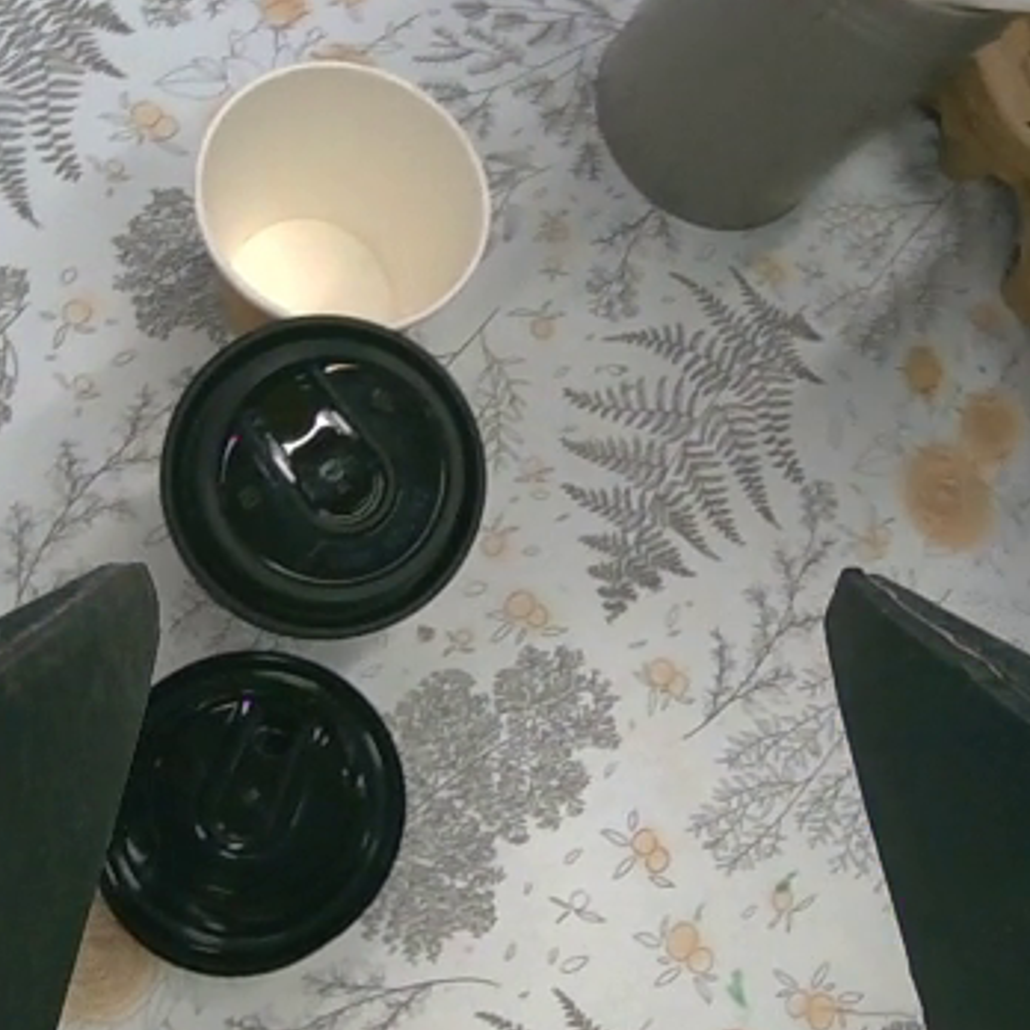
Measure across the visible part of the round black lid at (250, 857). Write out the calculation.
Actual size: about 9.0 cm
Endpoints: (219, 971), (304, 662)
Size in pixels = sqrt((304 - 219)^2 + (971 - 662)^2) = 320 px
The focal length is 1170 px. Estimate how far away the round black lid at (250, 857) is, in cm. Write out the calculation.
Depth = focal length * actual size / size in pixels = 1170 * 9.0 / 320 = 32.9 cm
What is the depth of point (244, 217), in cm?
38.7
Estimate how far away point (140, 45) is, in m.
0.432
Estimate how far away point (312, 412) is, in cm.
30.8
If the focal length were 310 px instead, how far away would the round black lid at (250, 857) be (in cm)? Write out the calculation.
Depth = focal length * actual size / size in pixels = 310 * 9.0 / 320 = 8.7 cm
